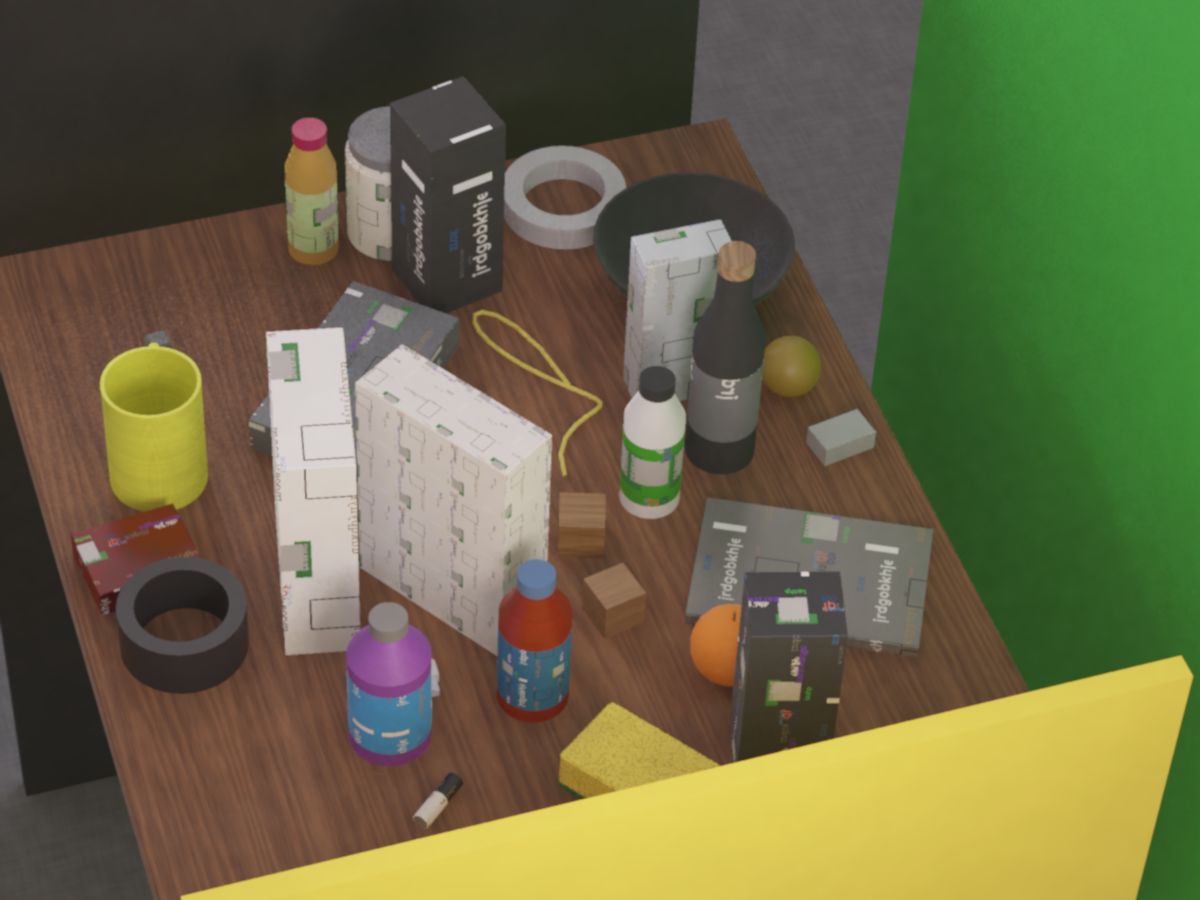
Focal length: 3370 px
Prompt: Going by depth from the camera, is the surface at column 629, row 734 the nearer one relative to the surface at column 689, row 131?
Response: Yes.

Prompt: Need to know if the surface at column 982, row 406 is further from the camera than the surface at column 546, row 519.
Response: Yes.

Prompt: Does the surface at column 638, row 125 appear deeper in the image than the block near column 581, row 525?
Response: Yes.

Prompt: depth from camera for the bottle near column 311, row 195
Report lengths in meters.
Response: ~2.98 meters.

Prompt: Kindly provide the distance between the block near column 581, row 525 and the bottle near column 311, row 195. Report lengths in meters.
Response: ~0.42 meters.

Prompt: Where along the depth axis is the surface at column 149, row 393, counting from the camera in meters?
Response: ~2.83 meters.

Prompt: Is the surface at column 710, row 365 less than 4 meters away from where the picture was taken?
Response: Yes.

